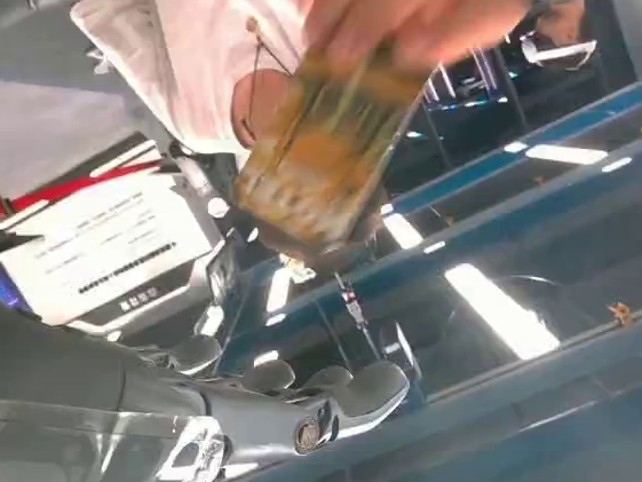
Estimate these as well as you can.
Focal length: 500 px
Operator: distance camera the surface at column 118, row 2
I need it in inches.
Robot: About 31.3 in.
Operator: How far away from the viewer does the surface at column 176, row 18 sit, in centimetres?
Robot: About 79.0 cm.
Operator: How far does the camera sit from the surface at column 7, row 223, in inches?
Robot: About 69.7 in.
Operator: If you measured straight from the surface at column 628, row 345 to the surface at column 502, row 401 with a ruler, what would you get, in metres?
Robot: About 0.686 m.
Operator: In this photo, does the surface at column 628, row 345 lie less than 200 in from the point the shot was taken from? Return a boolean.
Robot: True
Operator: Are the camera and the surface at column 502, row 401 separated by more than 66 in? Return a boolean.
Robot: True
